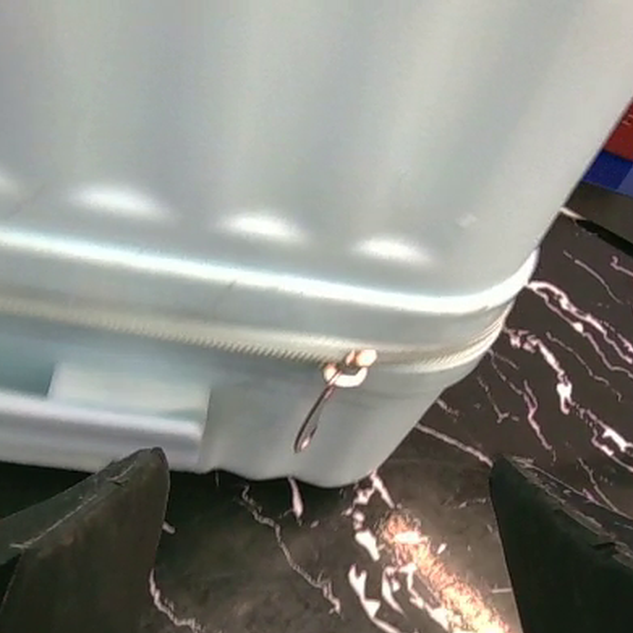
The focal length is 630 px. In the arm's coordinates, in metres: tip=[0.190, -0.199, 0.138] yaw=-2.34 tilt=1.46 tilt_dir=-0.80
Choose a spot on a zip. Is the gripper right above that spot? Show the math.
Zip: at (345, 363)
Where the gripper would land: (245, 616)
Gap right in the picture: about 0.003 m
Gap up in the picture: about 0.035 m
Picture right, in the arm's axes = (cos(yaw), sin(yaw)) = (cos(-2.34), sin(-2.34)) = (-0.696, -0.718)
Picture up, in the arm's axes = (-sin(yaw), cos(yaw)) = (0.718, -0.696)
Move = gap right * picture right + gap up * picture up = 0.003 * (-0.696, -0.718) + 0.035 * (0.718, -0.696) = (0.023, -0.027) m
Goal = tip + move = (0.190, -0.199) + (0.023, -0.027) = (0.213, -0.226) m
Distance to move = sqrt(0.023^2 + (-0.027)^2) = 0.035 m
Lined up (within 0.02 m)? 0.035 >= 0.02, so no
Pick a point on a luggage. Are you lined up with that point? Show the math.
Luggage: at (219, 233)
Where the gripper would land: (245, 616)
Gap right in the picture: about -0.035 m
Gap up in the picture: about 0.040 m
Picture right, in the arm's axes = (cos(yaw), sin(yaw)) = (cos(-2.34), sin(-2.34)) = (-0.696, -0.718)
Picture up, in the arm's axes = (-sin(yaw), cos(yaw)) = (0.718, -0.696)
Move = gap right * picture right + gap up * picture up = -0.035 * (-0.696, -0.718) + 0.040 * (0.718, -0.696) = (0.053, -0.003) m
Goal = tip + move = (0.190, -0.199) + (0.053, -0.003) = (0.243, -0.202) m
Distance to move = sqrt(0.053^2 + (-0.003)^2) = 0.053 m
Lined up (within 0.02 m)? 0.053 >= 0.02, so no
